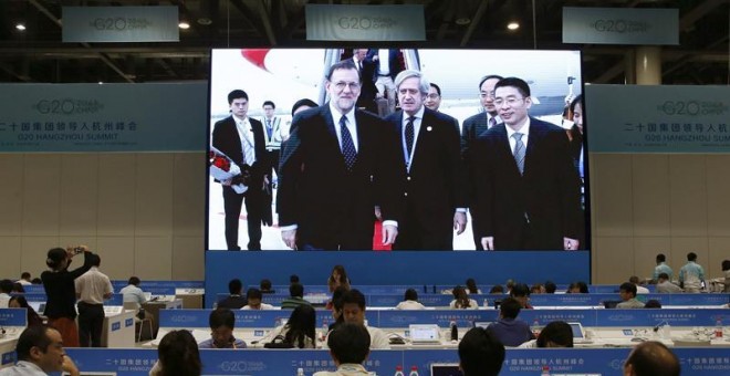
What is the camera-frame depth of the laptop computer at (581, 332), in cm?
739.6
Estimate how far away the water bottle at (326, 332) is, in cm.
758.2
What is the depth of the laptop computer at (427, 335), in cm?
727.0
